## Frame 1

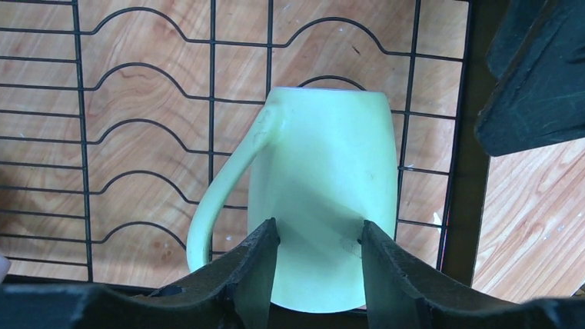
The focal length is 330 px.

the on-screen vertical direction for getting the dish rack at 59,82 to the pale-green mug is down
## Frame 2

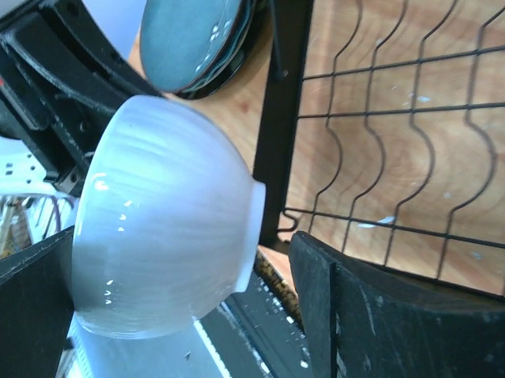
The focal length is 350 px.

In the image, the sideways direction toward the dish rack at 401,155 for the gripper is right.
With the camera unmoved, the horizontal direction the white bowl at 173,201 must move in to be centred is right.
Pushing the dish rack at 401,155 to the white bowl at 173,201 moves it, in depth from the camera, closer
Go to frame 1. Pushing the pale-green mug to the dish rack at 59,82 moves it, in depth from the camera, farther
